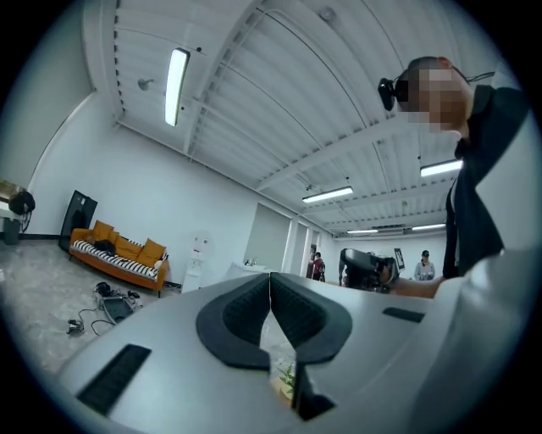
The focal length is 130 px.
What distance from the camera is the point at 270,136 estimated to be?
187.8 cm

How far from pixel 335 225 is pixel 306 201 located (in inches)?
109.35

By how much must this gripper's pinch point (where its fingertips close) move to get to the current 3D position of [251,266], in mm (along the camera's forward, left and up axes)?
(2701, 443, -1192)

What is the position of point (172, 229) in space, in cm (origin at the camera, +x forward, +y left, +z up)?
(217.3, 194.5, -32.5)

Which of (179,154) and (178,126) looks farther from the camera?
(179,154)

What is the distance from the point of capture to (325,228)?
16.902 ft

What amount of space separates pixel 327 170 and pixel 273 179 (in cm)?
115.9

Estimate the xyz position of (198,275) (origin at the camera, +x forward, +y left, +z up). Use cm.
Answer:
(207.1, 133.7, -118.3)

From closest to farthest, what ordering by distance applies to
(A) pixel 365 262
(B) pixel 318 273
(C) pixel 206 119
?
1. (A) pixel 365 262
2. (C) pixel 206 119
3. (B) pixel 318 273

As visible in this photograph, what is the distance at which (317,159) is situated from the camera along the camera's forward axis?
6.217 feet

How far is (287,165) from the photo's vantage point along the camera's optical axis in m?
2.467

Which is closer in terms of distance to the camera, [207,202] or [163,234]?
[163,234]

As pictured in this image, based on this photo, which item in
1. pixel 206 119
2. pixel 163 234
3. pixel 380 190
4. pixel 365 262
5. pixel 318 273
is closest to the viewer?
pixel 365 262

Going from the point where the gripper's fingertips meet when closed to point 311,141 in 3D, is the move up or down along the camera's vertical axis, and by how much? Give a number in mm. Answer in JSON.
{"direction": "up", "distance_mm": 1167}

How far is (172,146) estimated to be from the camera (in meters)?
2.151

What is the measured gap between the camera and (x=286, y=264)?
396.9 centimetres

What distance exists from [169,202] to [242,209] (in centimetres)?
168.9

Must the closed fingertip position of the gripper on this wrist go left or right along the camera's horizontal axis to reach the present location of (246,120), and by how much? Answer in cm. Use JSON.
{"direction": "left", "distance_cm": 36.4}

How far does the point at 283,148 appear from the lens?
6.785 feet

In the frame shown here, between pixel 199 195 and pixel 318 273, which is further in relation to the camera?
pixel 318 273

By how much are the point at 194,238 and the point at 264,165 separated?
6.761ft

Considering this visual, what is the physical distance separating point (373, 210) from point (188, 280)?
5.022 m

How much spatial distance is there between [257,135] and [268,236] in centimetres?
266.5

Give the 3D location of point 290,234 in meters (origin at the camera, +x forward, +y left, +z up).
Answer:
(4.292, -0.693, -0.731)

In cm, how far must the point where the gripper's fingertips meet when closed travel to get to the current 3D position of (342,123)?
199.1

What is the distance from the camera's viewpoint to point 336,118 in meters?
1.303

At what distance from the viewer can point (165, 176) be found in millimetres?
2178
